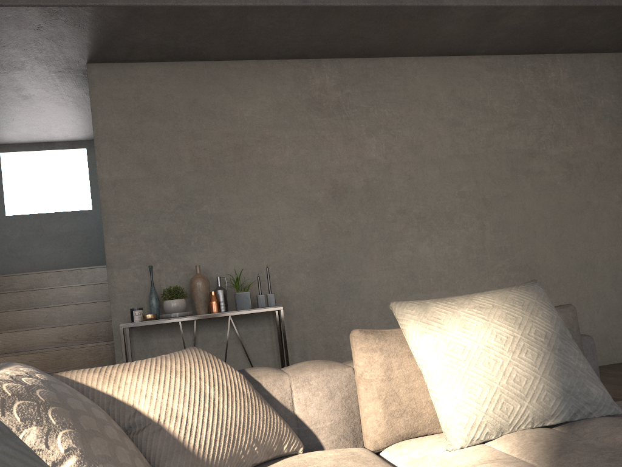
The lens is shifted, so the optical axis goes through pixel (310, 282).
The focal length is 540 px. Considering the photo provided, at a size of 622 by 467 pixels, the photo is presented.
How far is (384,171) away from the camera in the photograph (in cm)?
435

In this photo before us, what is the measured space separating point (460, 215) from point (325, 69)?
5.29ft

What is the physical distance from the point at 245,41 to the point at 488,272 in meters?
2.63

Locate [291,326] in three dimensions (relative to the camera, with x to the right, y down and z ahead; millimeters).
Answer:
(-147, 337, 4109)

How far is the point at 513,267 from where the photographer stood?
4511 millimetres

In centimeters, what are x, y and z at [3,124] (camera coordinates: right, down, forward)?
(-279, -143, 488)

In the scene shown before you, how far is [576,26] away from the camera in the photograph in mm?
4268

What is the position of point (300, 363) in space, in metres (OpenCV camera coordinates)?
(-0.04, 0.27, 1.80)

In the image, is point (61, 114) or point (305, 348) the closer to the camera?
point (305, 348)

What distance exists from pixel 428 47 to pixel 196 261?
8.30 feet

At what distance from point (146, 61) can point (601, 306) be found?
4.23 metres

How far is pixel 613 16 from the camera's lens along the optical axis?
13.7 ft

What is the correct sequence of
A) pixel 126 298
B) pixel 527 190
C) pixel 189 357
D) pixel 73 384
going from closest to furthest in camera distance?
pixel 73 384 → pixel 189 357 → pixel 126 298 → pixel 527 190

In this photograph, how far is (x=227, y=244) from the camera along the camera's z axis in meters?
4.06

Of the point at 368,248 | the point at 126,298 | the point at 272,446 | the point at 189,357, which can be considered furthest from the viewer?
the point at 368,248

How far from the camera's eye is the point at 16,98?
4.39m

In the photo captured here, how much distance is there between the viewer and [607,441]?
129 cm

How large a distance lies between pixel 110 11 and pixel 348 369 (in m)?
2.90

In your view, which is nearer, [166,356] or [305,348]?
[166,356]

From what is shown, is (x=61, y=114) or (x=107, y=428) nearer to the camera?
(x=107, y=428)

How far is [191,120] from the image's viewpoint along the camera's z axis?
407cm

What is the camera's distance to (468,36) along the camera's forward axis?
4.22m

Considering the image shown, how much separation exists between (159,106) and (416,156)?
2.07 metres
